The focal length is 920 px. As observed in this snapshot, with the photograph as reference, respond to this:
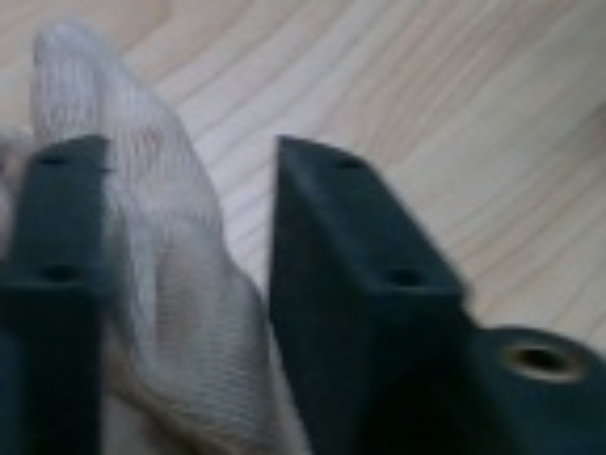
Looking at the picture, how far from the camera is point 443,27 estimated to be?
0.265 metres

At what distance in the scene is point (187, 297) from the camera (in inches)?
4.27

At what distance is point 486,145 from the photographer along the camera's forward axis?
0.240m

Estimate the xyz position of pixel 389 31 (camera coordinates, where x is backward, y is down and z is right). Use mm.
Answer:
(-258, -54, 22)

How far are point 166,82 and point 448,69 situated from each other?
2.99 inches

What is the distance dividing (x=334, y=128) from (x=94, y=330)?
0.532 feet

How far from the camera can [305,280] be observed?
3.78 inches

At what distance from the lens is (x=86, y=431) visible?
7.7cm

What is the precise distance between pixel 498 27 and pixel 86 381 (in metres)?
0.218

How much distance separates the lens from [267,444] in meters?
0.109

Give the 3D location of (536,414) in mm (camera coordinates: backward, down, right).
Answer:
(-69, 13, 15)

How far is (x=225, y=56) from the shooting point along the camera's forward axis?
0.239 metres

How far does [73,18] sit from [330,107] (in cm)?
7.2

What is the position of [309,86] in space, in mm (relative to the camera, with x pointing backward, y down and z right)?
(-239, -36, 1)

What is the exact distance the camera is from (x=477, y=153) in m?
0.237

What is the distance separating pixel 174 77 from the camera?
0.230m
